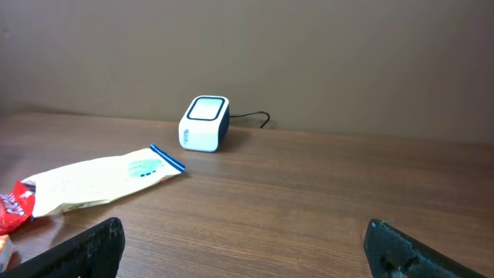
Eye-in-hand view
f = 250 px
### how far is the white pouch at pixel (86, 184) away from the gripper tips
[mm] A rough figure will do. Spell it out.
Three hundred sixty-nine millimetres.

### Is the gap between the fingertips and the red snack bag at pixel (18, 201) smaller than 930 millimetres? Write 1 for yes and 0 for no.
1

